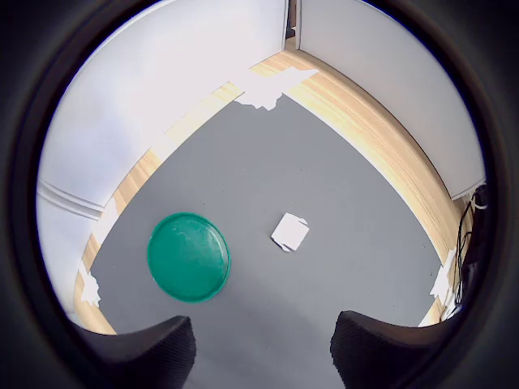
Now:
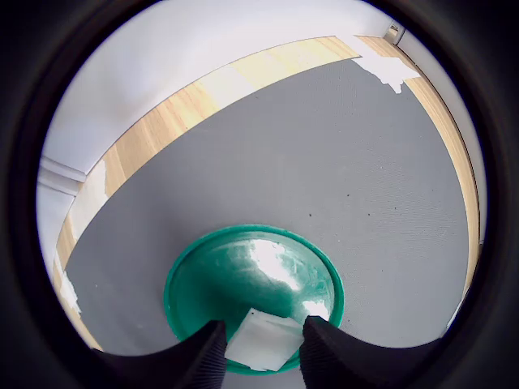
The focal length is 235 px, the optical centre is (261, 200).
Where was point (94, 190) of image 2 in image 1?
[110, 214]
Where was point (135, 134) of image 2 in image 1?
[127, 182]
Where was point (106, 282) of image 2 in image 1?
[120, 262]
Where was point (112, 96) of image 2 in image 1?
[110, 165]
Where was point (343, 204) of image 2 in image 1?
[221, 195]
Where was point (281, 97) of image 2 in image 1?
[188, 148]
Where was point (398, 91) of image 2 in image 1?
[272, 107]
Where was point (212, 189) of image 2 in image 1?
[163, 201]
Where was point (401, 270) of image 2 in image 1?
[274, 228]
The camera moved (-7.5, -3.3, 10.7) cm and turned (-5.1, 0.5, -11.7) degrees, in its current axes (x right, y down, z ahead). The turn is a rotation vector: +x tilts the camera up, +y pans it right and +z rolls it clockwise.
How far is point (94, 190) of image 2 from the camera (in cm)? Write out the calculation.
Match in image 1: (110, 214)
Lens distortion: too large to triangulate
Depth ≈ 10.3 cm
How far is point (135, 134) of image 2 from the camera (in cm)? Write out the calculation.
Match in image 1: (127, 182)
Lens distortion: too large to triangulate
Depth ≈ 10.9 cm
